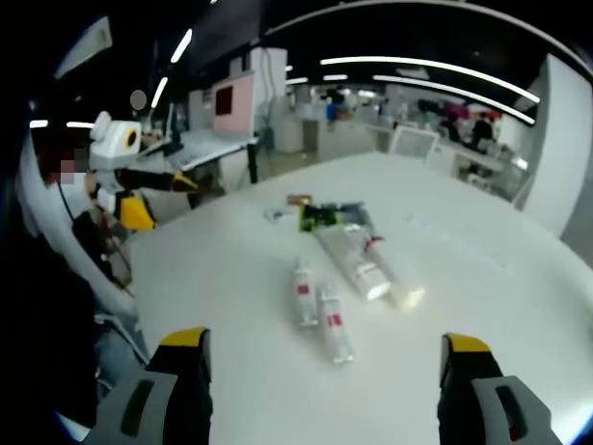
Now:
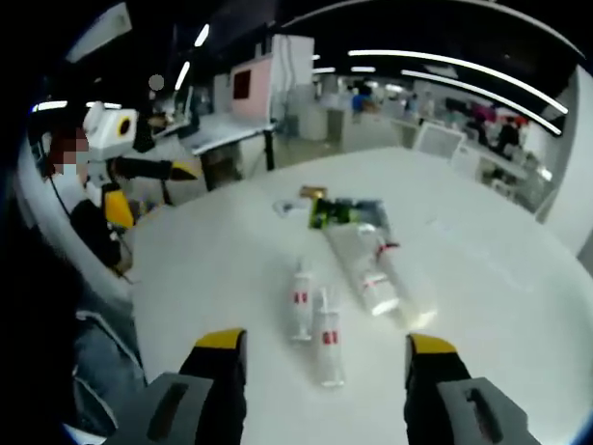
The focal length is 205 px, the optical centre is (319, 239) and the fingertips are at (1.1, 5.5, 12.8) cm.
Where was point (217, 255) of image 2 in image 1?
[216, 262]
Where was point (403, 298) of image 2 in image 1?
[393, 282]
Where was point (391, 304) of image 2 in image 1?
[383, 289]
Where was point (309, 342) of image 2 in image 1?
[316, 326]
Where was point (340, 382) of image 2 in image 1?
[349, 357]
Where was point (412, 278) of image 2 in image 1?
[399, 266]
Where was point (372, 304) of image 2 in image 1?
[366, 290]
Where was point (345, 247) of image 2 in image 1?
[335, 245]
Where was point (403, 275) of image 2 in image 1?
[391, 264]
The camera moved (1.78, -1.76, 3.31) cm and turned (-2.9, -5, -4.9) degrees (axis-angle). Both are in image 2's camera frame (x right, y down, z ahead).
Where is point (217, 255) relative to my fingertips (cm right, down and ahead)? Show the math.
Same point in image 1: (216, 262)
Lens distortion: small
Corrected for the turn = (216, 262) rotated by (2.9, 5, 4.9) degrees = (237, 243)
Parallax in x = 237 - 217 = 20 px
Pixels from centre = 237 - 319 = -82 px
Depth = (focal length * move right - pixels from centre * move ahead) / parallax = (205 * 1.78 - (-82) * 3.31) / 20 = (364.9 - (-271.42)) / 20 = 636.32 / 20 = 31.8 cm
Right of the camera ≈ -17.5 cm
Down from the camera ≈ 2.7 cm
From the fingertips = (right, down, depth) - fingertips = (-17.5, 2.7, 31.8) - (1.1, 5.5, 12.8) = (-18.6, -2.8, 19.0) cm
Between the fingers? no
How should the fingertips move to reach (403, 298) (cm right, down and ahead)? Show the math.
Same point in image 1: (393, 282)
Lens distortion: too large to triangulate
Depth ≈ 23.4 cm
Right of the camera ≈ 10.5 cm
Down from the camera ≈ 7.4 cm
From the fingertips = (right, down, depth) - fingertips = (10.5, 7.4, 23.4) - (1.1, 5.5, 12.8) = (9.4, 1.9, 10.6) cm
Between the fingers? no
